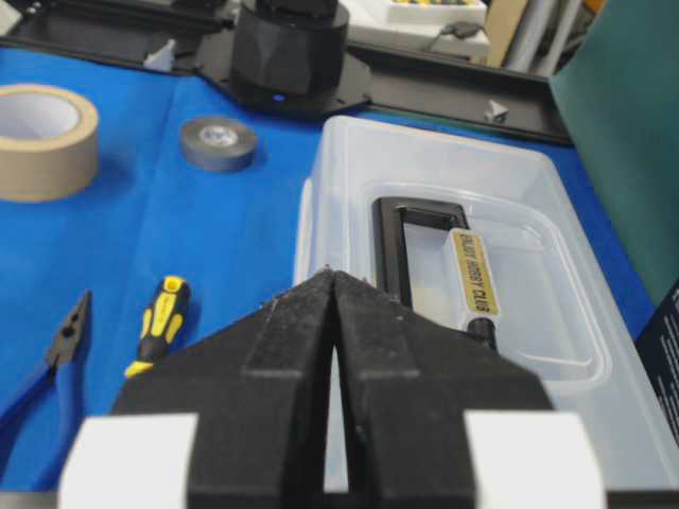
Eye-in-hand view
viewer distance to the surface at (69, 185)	49cm.
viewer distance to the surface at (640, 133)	54cm.
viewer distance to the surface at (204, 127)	56cm.
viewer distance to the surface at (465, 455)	8cm.
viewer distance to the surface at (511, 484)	8cm.
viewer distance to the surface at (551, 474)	8cm.
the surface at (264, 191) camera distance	53cm.
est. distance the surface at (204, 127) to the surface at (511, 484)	51cm.
